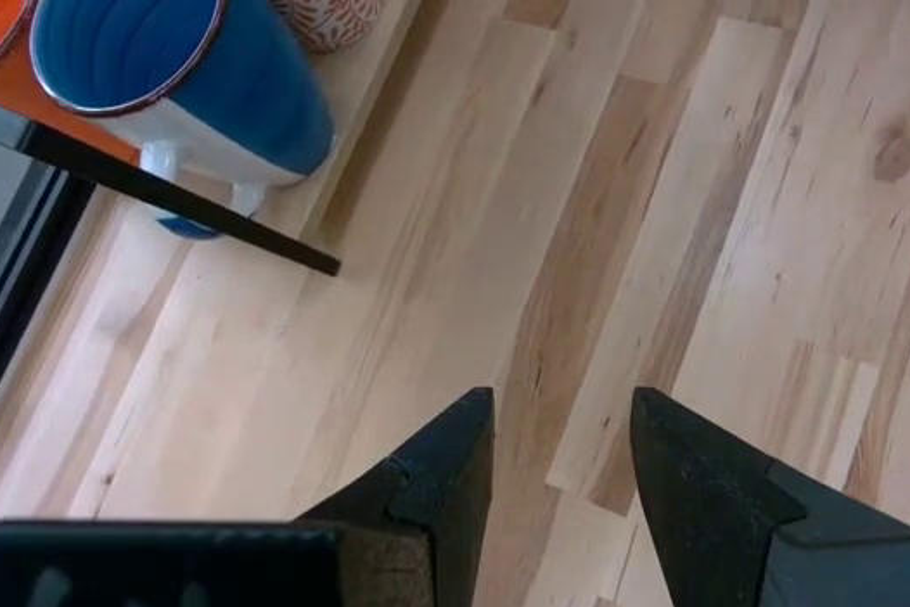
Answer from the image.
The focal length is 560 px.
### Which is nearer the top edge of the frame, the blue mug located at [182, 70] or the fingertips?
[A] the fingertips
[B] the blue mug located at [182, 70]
B

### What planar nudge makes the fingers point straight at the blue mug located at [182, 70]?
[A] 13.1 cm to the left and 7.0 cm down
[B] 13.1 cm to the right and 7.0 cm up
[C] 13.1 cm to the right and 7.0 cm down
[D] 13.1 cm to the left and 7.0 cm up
D

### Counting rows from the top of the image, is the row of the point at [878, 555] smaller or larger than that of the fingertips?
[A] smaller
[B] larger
B

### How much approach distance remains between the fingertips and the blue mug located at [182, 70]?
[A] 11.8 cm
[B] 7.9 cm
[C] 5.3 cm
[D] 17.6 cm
A

